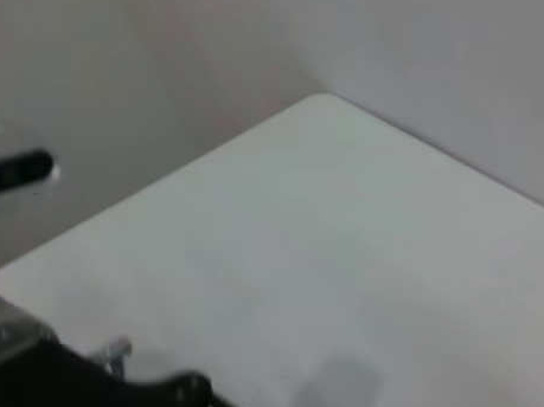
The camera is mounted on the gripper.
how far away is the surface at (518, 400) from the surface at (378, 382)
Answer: around 9.2 cm
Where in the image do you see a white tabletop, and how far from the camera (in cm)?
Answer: (356, 246), 62.4 cm
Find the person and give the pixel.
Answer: I'd need a view that shows the person, and this one doesn't.
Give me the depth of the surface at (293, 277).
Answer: around 61.9 cm
